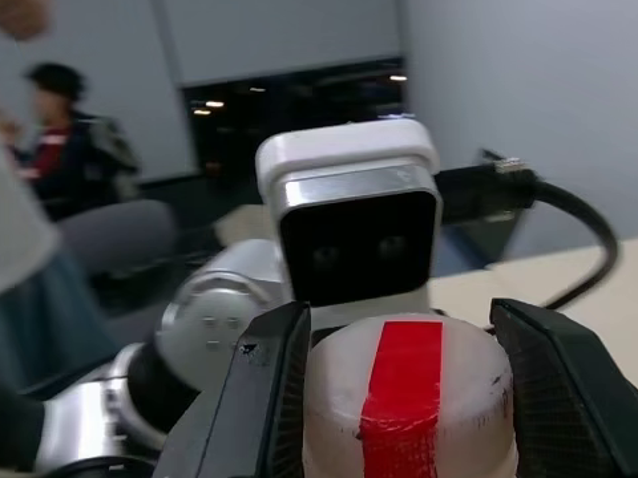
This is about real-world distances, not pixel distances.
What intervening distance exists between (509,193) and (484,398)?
0.272 ft

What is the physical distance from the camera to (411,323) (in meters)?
0.091

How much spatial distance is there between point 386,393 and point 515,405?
0.020 meters

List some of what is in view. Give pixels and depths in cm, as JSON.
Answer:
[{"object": "white cap", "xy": [402, 401], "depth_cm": 8.1}]

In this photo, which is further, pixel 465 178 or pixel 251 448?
pixel 465 178

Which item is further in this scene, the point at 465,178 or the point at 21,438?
the point at 21,438

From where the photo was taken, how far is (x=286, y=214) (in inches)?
4.91

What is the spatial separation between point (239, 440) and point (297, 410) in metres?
0.020

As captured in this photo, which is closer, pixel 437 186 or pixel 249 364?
pixel 249 364

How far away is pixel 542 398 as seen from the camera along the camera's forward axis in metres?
0.072

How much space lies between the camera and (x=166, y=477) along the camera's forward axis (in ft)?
0.202

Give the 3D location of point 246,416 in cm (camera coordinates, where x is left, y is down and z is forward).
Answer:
(0.9, 2.2, 6.5)

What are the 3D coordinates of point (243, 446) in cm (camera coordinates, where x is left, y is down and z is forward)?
(0.9, 2.5, 6.2)

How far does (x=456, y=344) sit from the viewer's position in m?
0.085

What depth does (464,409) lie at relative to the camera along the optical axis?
76 mm

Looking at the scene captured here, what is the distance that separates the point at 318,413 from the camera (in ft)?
0.291

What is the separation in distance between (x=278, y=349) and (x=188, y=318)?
0.164m

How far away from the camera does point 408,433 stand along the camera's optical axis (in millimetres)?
80
